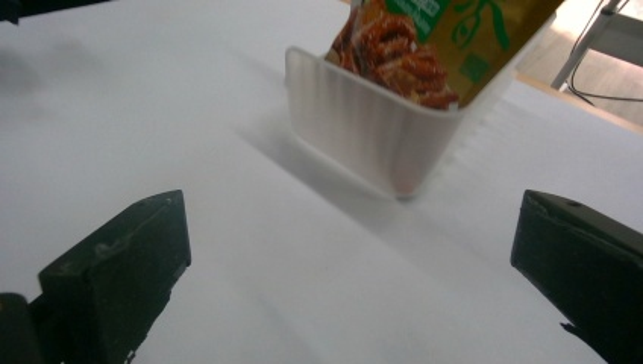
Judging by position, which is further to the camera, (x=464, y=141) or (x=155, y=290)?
(x=464, y=141)

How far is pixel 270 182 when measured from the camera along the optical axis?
0.858 feet

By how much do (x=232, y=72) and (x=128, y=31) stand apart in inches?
6.37

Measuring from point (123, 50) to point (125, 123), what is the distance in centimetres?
13.5

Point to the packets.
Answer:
(423, 46)

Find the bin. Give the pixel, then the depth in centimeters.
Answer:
(372,132), 21.9 centimeters

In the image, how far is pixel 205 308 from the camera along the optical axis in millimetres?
196

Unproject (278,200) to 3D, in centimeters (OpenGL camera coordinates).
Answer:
(-3.2, -1.5, -25.1)

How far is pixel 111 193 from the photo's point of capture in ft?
0.810

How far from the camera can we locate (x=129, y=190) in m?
0.250

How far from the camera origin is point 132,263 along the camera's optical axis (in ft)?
0.209

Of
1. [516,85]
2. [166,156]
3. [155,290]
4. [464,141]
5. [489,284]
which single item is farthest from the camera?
[516,85]

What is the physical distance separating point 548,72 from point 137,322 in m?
2.098

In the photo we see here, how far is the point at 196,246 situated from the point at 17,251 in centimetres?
11.4

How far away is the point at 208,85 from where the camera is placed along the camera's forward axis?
34.4 centimetres

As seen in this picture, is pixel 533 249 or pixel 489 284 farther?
pixel 489 284

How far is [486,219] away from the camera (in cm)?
25.2

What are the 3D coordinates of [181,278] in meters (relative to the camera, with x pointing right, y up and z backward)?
(-0.088, -0.061, -0.206)

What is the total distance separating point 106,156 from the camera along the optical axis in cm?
27.0
